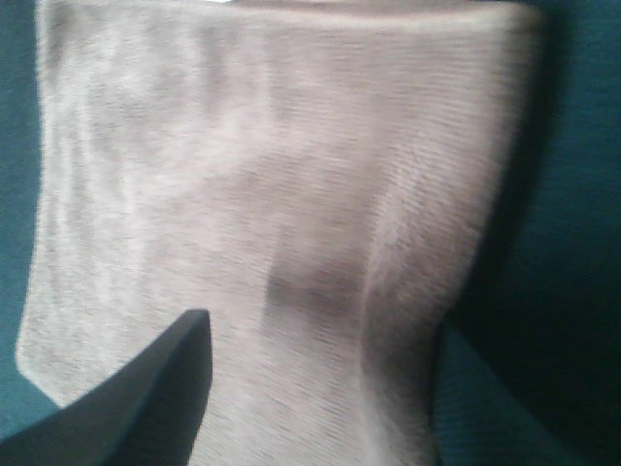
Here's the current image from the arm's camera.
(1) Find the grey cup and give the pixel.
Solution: Not in the image
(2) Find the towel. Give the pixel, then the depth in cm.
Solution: (272,194), 13 cm
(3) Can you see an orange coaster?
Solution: No
